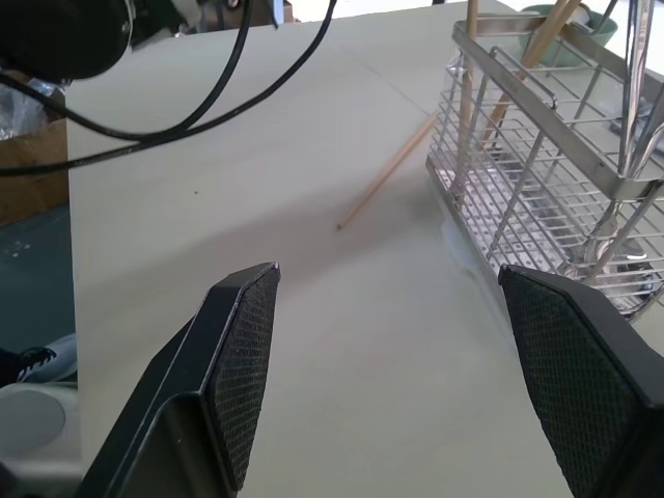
Estimate the real-world distance between the spot at column 90, row 337 and the spot at column 298, row 250. (Unit: mm) Answer in a sentence. -> That's roughly 159mm.
Where along the depth axis is the spot at column 523, row 367, counting from the camera? (Unit: mm) Answer in a sentence. -> That's 89mm.
Compare the depth of the spot at column 298, row 250 and the spot at column 126, row 19. Which is farther? Answer in a sentence. -> That would be the spot at column 298, row 250.
The spot at column 431, row 180 is how far from the camera? (Unit: mm) Tell me briefly. -> 394mm.
Now determine: the spot at column 162, row 398 or the spot at column 461, row 133, which is farther from the camera? Answer in a sentence. -> The spot at column 461, row 133 is farther.
What is the depth value of the spot at column 90, row 337? (Unit: mm) Tell me briefly. -> Estimated at 275mm.
What's the spatial distance between the spot at column 461, row 133 and the spot at column 126, row 19? (Unit: mm) Tell me briefly. -> Just about 252mm.
